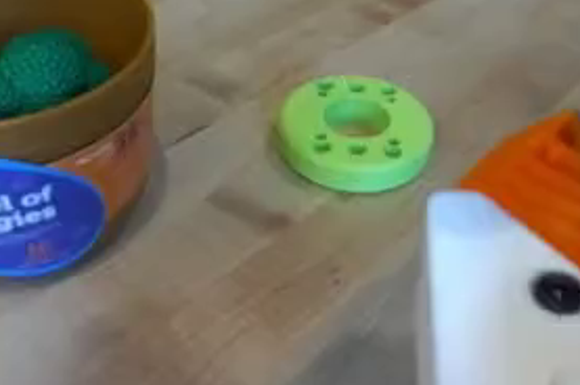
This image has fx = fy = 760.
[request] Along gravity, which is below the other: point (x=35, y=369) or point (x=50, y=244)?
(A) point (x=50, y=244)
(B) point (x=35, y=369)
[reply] (B) point (x=35, y=369)
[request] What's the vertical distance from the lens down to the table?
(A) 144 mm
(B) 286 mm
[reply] (B) 286 mm
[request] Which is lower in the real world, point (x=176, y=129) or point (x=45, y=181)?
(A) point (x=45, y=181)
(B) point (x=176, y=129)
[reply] (B) point (x=176, y=129)
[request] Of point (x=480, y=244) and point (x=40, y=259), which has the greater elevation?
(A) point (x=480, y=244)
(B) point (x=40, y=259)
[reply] (A) point (x=480, y=244)
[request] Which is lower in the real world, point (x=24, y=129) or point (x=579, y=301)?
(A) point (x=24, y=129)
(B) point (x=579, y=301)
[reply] (A) point (x=24, y=129)
